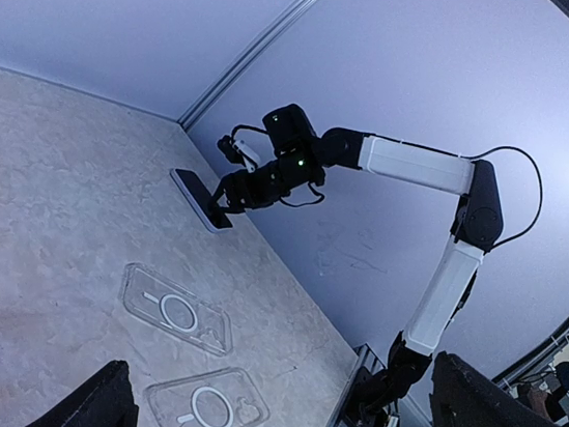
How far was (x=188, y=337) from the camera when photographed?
0.406 meters

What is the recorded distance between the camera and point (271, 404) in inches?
16.70

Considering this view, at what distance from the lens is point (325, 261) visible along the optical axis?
847mm

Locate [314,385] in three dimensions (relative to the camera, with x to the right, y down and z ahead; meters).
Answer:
(0.048, 0.270, 0.534)

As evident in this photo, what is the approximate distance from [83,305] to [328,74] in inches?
29.23

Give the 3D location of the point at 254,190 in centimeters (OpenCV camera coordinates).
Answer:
(-4.9, -3.8, 59.8)

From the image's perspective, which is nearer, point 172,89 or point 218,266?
point 218,266

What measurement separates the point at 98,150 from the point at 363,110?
0.575 metres

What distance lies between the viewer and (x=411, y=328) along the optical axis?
535 mm

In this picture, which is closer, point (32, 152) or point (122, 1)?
point (32, 152)

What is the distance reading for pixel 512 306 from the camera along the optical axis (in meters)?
0.692

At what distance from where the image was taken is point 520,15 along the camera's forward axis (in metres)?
0.661

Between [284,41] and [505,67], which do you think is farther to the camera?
[284,41]

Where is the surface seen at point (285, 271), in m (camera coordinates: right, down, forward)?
(0.002, 0.122, 0.772)

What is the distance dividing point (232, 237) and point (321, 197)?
0.255 metres

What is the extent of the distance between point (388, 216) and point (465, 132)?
10.21 inches

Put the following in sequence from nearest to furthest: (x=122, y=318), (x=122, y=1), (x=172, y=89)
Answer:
1. (x=122, y=318)
2. (x=122, y=1)
3. (x=172, y=89)

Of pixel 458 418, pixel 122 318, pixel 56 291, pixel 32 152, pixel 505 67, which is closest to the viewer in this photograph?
pixel 458 418

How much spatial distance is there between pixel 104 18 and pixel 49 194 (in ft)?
1.188

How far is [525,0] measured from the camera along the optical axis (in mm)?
651

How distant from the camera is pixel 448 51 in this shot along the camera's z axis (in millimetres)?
734

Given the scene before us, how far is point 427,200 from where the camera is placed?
762 mm

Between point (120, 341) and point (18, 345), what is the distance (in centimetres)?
11.1
